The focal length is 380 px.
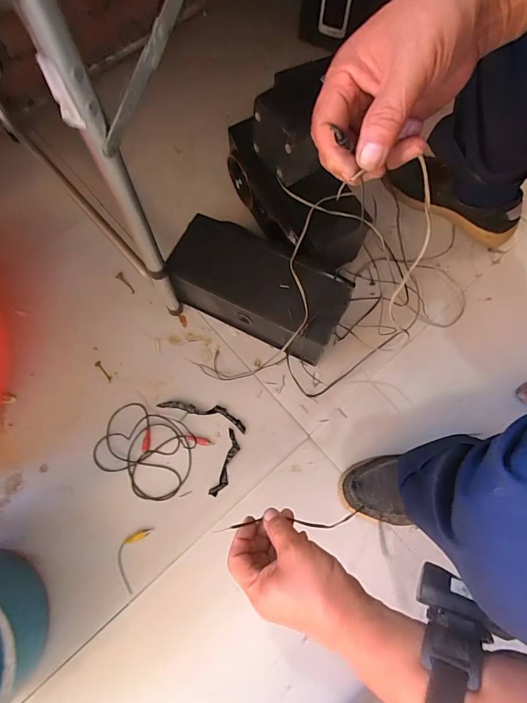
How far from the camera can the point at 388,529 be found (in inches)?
23.39

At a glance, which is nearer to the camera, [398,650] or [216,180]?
[398,650]

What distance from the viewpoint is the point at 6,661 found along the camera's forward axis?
16.60 inches

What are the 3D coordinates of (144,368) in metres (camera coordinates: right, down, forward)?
(-0.207, 0.030, 0.652)

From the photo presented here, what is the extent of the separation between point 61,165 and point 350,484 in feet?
2.478

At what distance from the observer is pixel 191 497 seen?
23.46 inches

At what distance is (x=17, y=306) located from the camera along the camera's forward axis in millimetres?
671

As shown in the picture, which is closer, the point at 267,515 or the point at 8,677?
the point at 267,515

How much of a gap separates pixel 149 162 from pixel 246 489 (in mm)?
677

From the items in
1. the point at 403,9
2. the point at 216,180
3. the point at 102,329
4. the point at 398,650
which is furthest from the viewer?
the point at 216,180

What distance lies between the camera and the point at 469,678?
244mm

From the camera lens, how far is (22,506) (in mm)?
585

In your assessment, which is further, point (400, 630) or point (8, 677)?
point (8, 677)

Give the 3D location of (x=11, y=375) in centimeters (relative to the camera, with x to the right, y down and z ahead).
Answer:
(-42.8, 4.1, 63.7)

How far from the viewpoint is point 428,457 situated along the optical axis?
44.3 centimetres

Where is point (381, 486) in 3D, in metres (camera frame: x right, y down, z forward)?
(0.179, 0.204, 0.570)

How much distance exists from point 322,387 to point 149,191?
562mm

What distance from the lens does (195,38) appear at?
808 mm

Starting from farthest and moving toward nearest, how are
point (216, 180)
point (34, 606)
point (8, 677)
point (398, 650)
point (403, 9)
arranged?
point (216, 180) > point (34, 606) > point (8, 677) > point (398, 650) > point (403, 9)

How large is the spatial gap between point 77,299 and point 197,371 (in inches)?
10.50

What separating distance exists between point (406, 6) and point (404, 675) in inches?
16.52

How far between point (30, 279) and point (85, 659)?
0.618 m

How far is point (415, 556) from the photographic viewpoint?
0.574 metres
